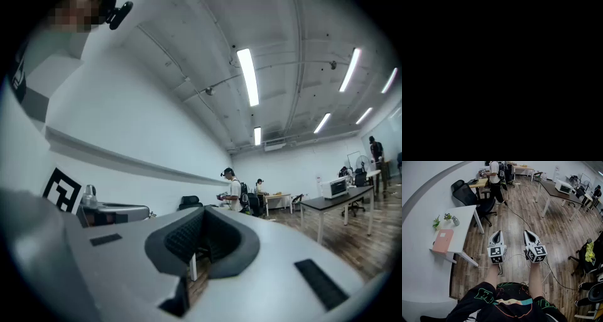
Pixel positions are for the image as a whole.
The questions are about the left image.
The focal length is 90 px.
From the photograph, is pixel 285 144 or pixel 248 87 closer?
pixel 248 87

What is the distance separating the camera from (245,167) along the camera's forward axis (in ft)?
15.528

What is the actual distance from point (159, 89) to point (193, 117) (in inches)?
43.81

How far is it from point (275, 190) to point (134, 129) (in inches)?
203.74

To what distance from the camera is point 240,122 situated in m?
3.094

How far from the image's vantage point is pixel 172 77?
146.4 cm

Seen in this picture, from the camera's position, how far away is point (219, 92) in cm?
206.6

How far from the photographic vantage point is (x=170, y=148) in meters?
1.451

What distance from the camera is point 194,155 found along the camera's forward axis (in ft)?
6.645

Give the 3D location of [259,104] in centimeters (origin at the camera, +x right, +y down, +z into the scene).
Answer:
(166.7, -166.9, 237.1)

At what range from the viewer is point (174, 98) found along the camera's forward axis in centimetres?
175.3

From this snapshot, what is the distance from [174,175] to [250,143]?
4.080 m

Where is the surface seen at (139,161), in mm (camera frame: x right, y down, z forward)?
(-774, 10, 1008)

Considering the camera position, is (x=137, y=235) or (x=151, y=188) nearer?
(x=137, y=235)

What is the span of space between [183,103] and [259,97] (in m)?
2.095

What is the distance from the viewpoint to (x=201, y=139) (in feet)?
8.201
